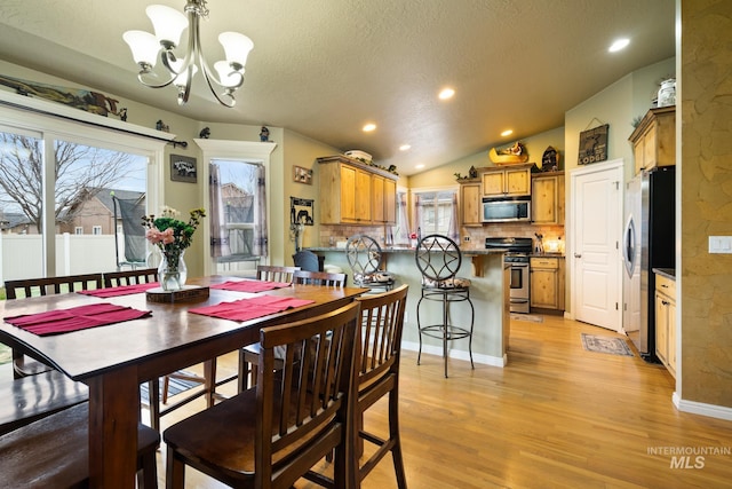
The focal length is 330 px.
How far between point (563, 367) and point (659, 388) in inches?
26.2

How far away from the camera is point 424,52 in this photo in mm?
2961

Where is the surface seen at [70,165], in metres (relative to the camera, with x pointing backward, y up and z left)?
(-2.88, 0.68, 2.55)

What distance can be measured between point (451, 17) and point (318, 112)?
6.07 ft

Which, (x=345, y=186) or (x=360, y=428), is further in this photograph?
(x=345, y=186)

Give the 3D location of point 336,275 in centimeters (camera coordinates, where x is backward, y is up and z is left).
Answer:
(-228, -21, 20)

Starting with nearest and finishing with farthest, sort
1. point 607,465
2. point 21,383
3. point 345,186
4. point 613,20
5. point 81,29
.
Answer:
point 21,383, point 607,465, point 81,29, point 613,20, point 345,186

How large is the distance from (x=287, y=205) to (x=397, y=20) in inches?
96.9

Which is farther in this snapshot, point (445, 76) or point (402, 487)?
point (445, 76)

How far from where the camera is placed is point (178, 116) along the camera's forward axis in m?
3.64

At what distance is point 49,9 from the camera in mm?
2006

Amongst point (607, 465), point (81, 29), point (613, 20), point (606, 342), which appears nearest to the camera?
point (607, 465)

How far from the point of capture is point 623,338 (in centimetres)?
396

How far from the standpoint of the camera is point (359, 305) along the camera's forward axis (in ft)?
3.75

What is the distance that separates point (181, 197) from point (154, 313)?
2.71m

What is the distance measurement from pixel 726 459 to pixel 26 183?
497 cm

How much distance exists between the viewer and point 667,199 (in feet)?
9.70

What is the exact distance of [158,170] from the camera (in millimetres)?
3469

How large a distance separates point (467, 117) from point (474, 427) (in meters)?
4.05

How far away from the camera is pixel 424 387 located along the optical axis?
105 inches

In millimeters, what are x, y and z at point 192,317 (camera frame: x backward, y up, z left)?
(-1322, -290, 686)

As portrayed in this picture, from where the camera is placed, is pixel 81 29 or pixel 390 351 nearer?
pixel 390 351

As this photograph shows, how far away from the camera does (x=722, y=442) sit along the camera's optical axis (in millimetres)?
1932
